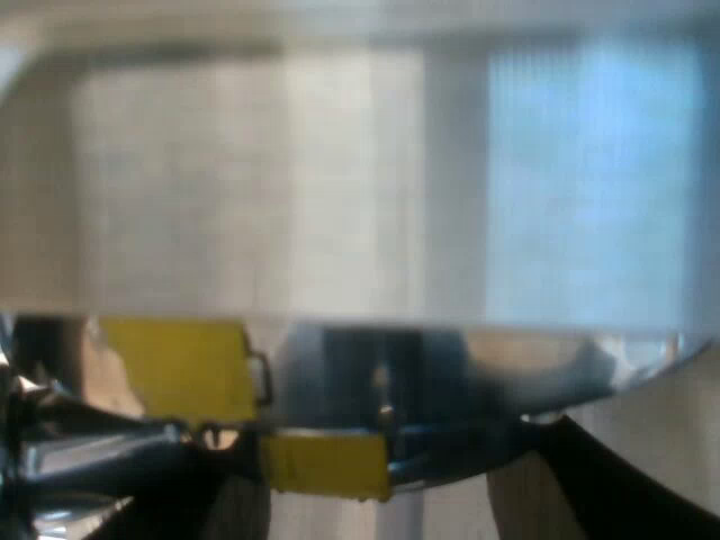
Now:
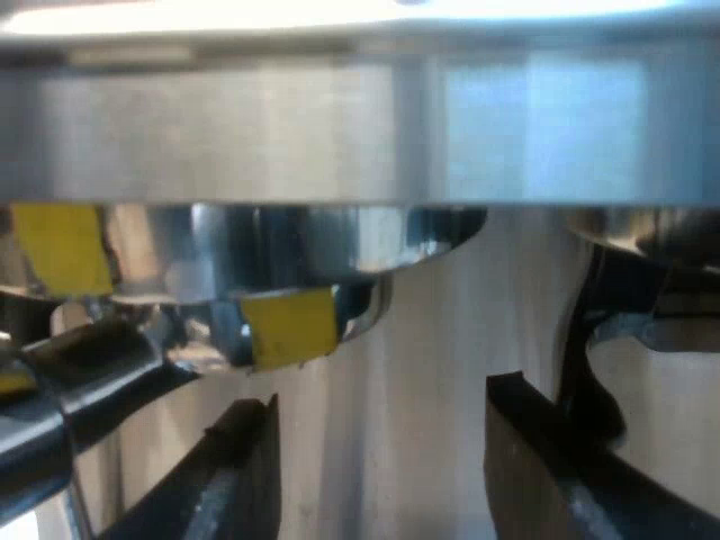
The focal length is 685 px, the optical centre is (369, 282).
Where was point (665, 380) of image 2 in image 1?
out of view
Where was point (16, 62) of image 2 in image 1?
moved
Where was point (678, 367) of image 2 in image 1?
out of view
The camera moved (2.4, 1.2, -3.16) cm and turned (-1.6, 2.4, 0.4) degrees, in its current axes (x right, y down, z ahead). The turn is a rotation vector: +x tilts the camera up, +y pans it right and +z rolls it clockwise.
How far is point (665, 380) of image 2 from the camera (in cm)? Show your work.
Same point in image 1: out of view, so can't triangulate
Depth by eye ≈ 17.3 cm
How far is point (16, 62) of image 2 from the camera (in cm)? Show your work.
Same point in image 1: it moved, so can't triangulate
Depth by eye ≈ 6.6 cm
